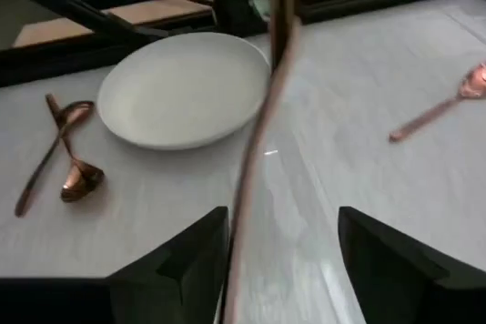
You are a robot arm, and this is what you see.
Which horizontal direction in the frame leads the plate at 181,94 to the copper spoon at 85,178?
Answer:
left
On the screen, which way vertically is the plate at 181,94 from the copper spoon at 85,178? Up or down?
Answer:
up
